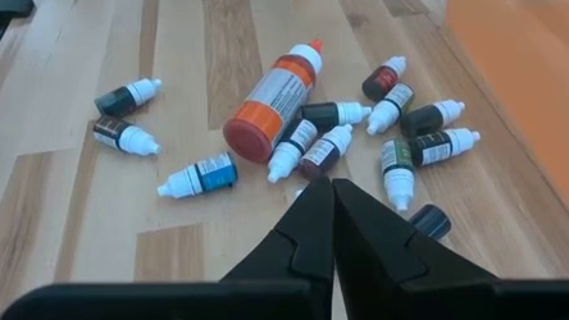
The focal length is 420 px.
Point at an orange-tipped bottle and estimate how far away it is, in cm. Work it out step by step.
Pixel: (254, 129)
Endpoints: (257, 83), (297, 109)
Size in pixels = √((297 - 257)² + (109 - 83)²) = 48 px
True size ≈ 3.2 cm
Depth = focal length × true size / size in pixels = 420 × 3.2 / 48 = 28.0 cm
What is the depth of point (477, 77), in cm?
33.5
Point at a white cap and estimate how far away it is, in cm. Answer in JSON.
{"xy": [396, 62], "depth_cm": 32.5}
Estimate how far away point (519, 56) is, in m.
0.28
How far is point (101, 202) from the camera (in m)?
0.26
